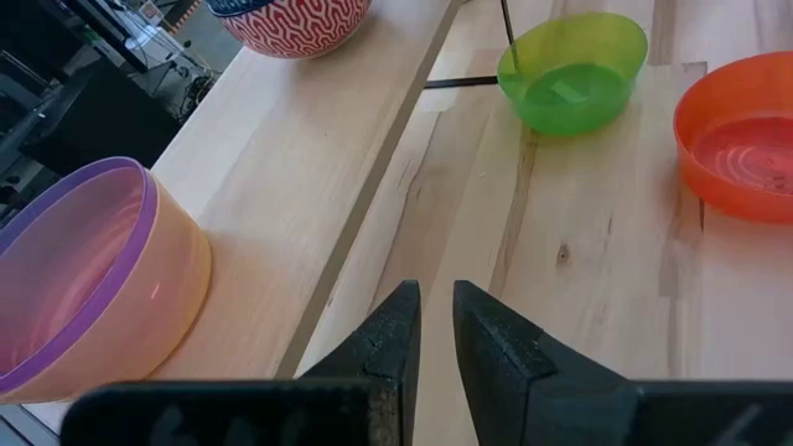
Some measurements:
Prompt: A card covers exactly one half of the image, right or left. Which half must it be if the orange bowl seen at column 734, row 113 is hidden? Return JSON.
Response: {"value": "right"}

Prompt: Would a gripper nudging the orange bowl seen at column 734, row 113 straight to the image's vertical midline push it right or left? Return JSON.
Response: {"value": "left"}

